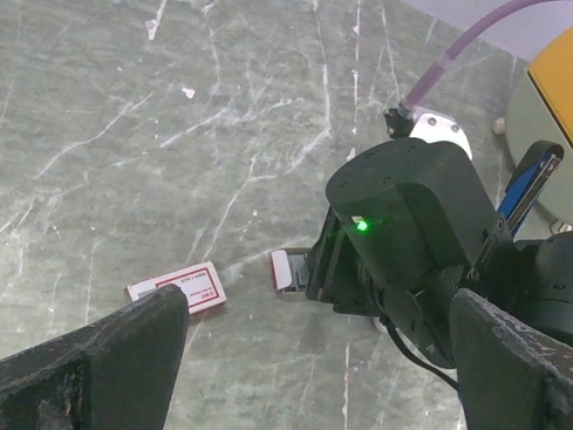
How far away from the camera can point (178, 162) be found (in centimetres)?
46.9

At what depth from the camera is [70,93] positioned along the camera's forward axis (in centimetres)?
46.0

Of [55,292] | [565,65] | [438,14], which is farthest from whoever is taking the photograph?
[438,14]

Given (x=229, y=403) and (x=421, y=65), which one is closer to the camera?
(x=229, y=403)

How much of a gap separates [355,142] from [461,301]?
0.438 metres

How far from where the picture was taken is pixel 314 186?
51.3 centimetres

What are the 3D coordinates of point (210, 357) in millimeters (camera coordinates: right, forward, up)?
(-60, 405, -114)

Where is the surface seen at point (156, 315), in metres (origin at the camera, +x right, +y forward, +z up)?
(-0.031, 0.126, -0.025)

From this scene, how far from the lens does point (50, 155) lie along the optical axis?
16.92 inches

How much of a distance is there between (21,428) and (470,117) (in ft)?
2.183

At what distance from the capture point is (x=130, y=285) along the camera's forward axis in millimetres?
392

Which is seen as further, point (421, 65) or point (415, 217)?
point (421, 65)

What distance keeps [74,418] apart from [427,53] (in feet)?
2.229

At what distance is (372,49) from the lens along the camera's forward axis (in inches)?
25.03

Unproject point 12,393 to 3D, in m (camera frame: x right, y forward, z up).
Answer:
(-0.039, 0.075, -0.026)

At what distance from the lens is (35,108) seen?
1.453ft

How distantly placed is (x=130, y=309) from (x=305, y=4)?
1.884 ft

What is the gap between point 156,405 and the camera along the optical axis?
12.5 centimetres

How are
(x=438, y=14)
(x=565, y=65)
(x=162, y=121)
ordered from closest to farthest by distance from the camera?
(x=162, y=121) < (x=565, y=65) < (x=438, y=14)

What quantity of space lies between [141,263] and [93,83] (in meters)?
0.173

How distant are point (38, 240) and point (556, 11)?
2.322 ft

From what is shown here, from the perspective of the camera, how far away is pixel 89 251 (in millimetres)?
408
